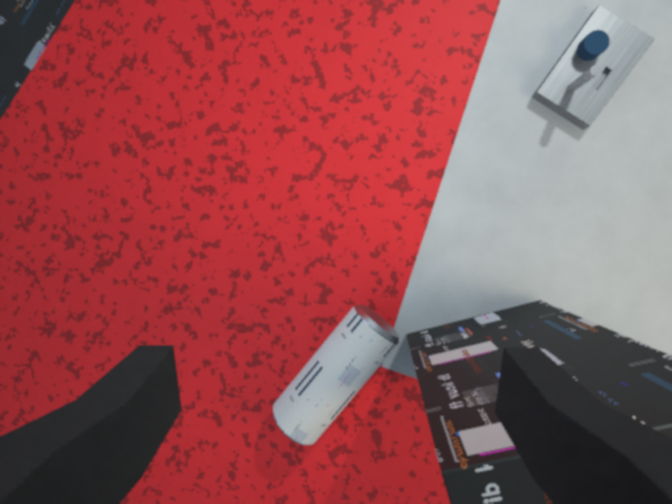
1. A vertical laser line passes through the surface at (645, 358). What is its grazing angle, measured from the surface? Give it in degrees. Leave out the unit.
0
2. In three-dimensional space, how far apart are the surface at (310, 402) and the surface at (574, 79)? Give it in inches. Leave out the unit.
14.6
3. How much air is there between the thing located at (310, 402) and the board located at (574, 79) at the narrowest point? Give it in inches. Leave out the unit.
9.8
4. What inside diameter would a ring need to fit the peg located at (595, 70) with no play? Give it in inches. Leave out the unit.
0.3
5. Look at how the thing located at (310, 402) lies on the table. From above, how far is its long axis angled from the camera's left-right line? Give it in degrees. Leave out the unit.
51
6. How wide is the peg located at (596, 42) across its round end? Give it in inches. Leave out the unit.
0.8
